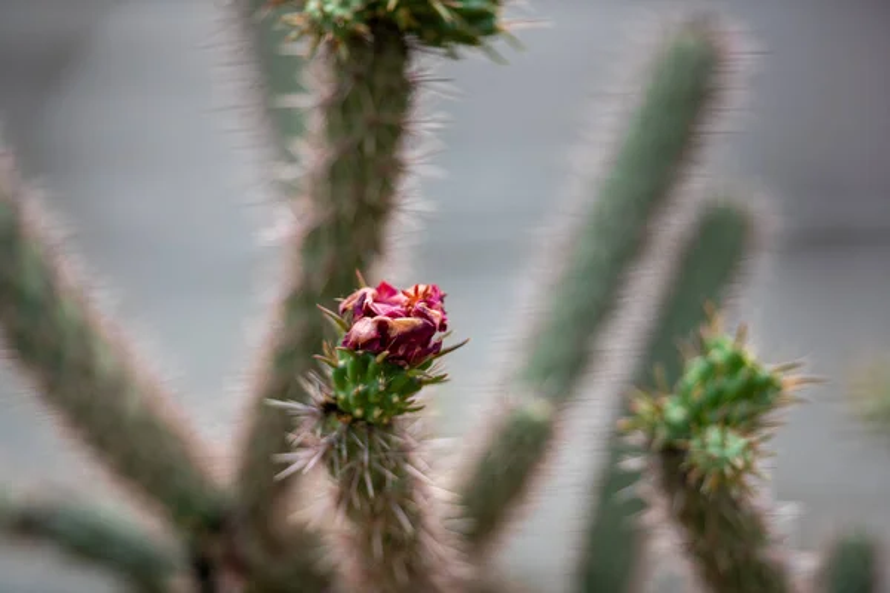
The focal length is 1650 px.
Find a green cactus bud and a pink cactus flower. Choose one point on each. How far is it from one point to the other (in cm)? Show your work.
Green cactus bud: pixel (373, 387), depth ~ 36.5 cm
Pink cactus flower: pixel (396, 322), depth ~ 35.0 cm
Offset in the image plane ~ 1.6 cm
Depth offset = 36.5 - 35.0 = 1.5 cm
Straight-line distance = sqrt(offset in the image plane**2 + depth offset**2) = sqrt(1.6**2 + 1.5**2) = 2.2 cm
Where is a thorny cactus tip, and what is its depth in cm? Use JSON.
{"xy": [715, 409], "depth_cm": 42.3}
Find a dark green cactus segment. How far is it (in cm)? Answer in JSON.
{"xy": [331, 240], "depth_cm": 46.9}
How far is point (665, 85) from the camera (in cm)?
57.0
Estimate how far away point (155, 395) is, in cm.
53.8
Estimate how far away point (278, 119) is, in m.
0.631
